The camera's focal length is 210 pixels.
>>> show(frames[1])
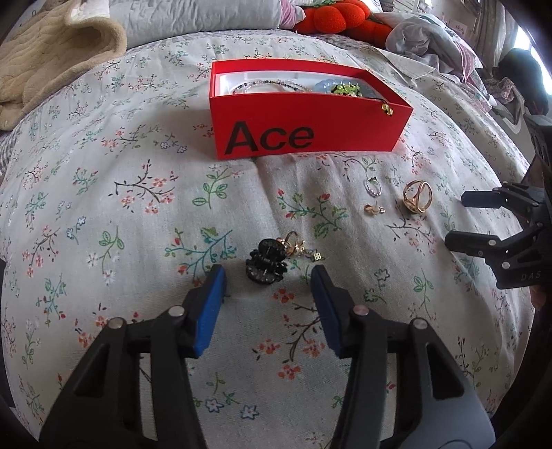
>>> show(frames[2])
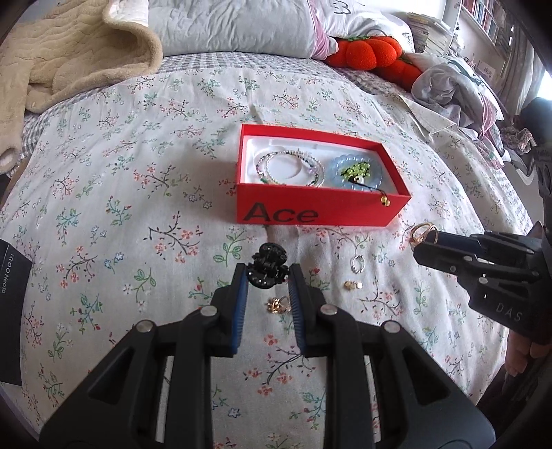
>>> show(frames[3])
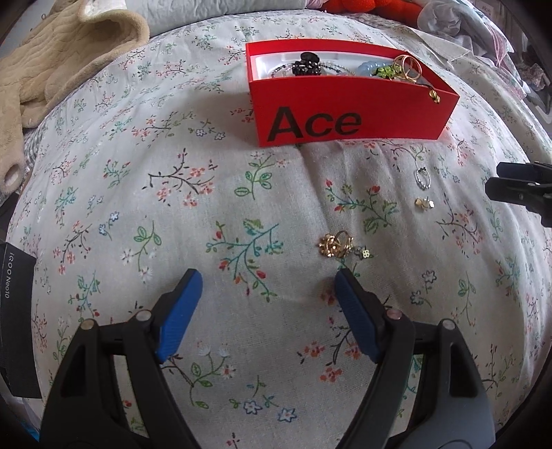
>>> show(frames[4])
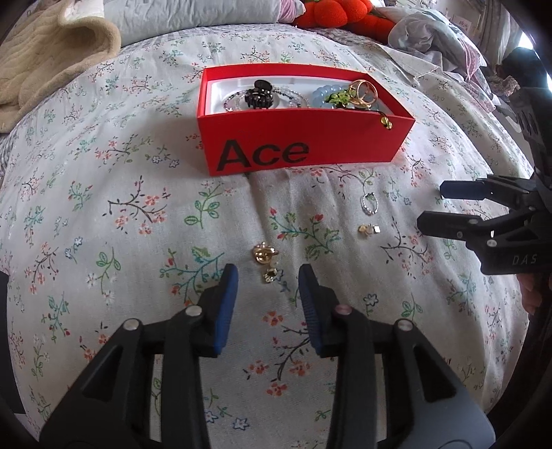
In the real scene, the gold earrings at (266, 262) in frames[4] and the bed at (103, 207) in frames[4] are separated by 13.7 cm, point to point.
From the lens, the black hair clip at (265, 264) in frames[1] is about 11.0 cm away.
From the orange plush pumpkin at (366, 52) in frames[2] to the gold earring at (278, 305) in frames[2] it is 85.0 cm.
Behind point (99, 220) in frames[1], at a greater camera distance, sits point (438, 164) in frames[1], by 6.8 cm.
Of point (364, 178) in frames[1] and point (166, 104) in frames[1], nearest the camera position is point (364, 178) in frames[1].
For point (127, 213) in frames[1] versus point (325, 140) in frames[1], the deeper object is point (325, 140) in frames[1].
